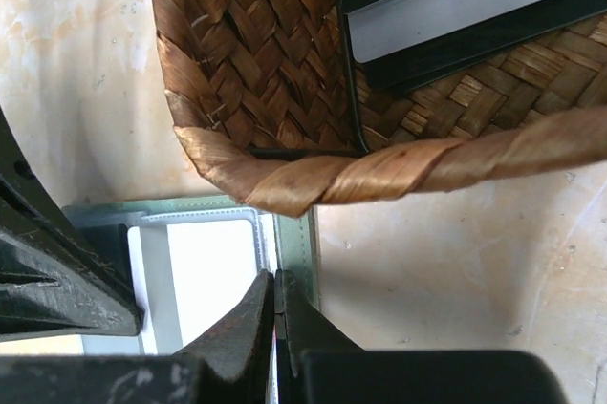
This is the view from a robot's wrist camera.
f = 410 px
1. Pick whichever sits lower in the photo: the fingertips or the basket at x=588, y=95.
The fingertips are lower in the photo.
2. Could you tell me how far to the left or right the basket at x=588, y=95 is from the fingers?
The off-center distance of the basket from the gripper centerline is 3.0 inches right.
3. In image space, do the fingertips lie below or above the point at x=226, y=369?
The fingertips appear above the point at x=226, y=369 in the picture.
